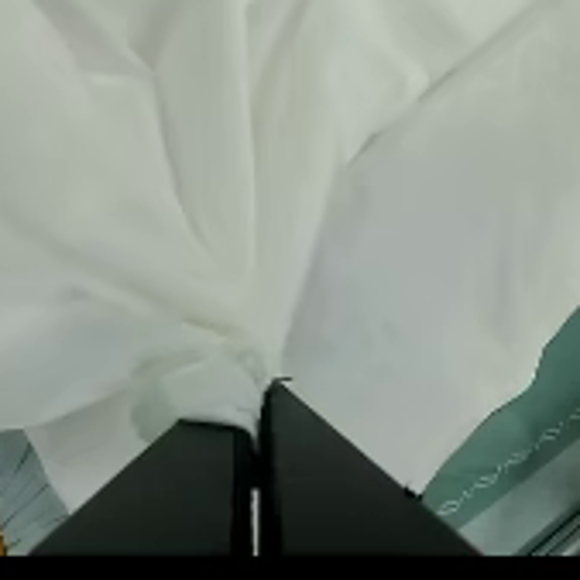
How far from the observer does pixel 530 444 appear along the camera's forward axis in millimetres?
524

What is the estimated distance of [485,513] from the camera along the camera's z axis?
1.639 ft

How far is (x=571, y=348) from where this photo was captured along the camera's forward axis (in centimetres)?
54.2

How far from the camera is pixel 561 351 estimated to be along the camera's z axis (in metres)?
0.535

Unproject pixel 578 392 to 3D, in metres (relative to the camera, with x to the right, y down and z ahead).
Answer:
(0.192, 0.069, 0.555)

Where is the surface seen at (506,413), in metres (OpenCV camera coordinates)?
(0.130, 0.074, 0.502)

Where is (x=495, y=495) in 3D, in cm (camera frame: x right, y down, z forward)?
(12.5, 12.5, 50.5)

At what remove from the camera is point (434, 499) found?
0.465 meters

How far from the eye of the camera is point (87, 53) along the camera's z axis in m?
0.274

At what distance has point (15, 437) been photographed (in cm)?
29.5

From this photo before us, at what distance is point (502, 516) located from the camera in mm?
513

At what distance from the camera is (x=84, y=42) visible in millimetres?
273
